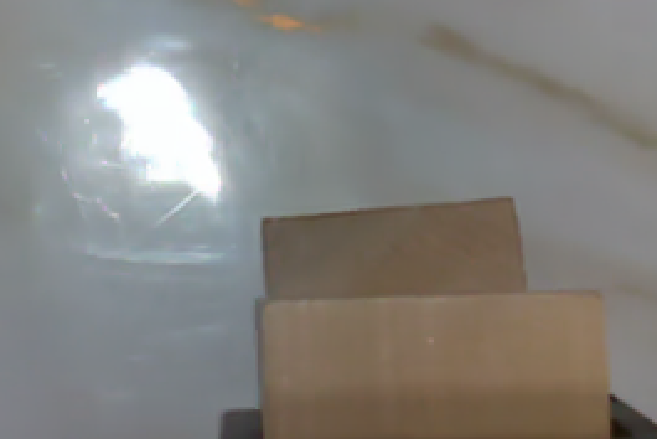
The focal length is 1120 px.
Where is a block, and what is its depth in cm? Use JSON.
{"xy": [432, 249], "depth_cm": 25.1}
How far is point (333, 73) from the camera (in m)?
0.317
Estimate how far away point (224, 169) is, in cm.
31.4
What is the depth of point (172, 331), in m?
0.309
